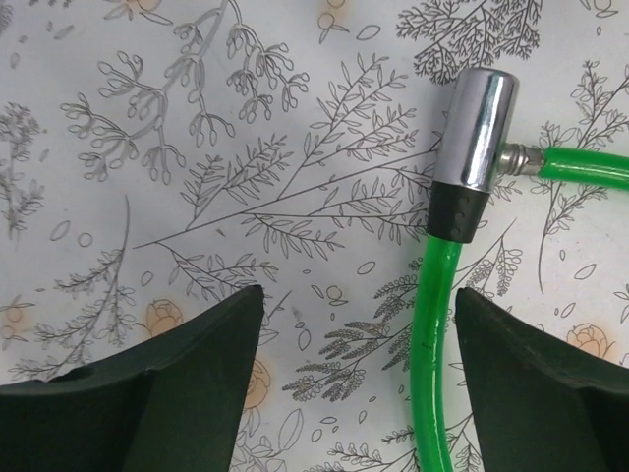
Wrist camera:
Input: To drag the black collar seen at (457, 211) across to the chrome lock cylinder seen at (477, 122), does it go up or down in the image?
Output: up
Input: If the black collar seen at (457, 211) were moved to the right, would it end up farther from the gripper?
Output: yes
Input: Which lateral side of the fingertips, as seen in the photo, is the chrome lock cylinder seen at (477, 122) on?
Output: right
